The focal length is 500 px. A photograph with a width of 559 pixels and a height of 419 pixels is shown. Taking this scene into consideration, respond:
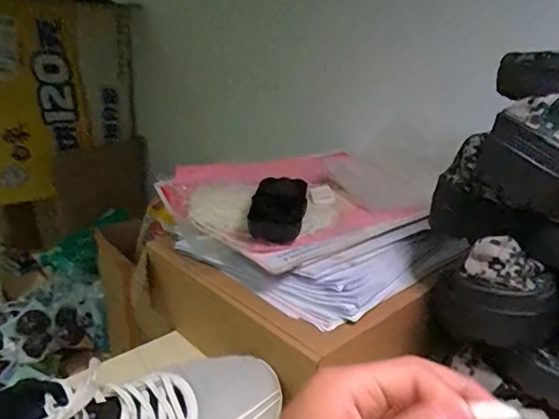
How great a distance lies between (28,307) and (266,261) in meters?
0.85

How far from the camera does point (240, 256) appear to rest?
0.46 meters

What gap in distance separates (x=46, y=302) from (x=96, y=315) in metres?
0.17

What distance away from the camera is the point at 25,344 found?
38.09 inches

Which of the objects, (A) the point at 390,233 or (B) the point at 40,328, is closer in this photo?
(A) the point at 390,233

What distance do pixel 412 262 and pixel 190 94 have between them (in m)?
0.93

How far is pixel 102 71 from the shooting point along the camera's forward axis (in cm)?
105.3

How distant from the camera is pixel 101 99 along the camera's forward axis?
1144 mm

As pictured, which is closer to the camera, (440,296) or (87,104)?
(440,296)

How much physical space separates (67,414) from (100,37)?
2.884 feet

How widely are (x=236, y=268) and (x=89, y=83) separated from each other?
77.7 cm

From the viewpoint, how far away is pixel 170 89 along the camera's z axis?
1.21 metres

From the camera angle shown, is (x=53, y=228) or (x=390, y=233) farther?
(x=53, y=228)

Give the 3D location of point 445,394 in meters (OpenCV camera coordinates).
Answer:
(0.073, 0.082, 0.218)

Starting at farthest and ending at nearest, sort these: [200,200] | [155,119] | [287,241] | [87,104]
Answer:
[155,119]
[87,104]
[200,200]
[287,241]

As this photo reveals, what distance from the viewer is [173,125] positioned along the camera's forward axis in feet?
4.44

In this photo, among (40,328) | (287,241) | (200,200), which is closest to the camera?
(287,241)

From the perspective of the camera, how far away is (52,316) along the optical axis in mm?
1037

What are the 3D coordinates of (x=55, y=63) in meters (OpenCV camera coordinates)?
(-0.470, -0.306, 1.040)

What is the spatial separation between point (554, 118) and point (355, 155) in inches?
16.64

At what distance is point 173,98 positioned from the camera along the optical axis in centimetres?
126.5

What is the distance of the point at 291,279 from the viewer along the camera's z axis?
1.449ft

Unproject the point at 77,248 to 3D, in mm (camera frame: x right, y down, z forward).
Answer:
(-404, 79, 992)
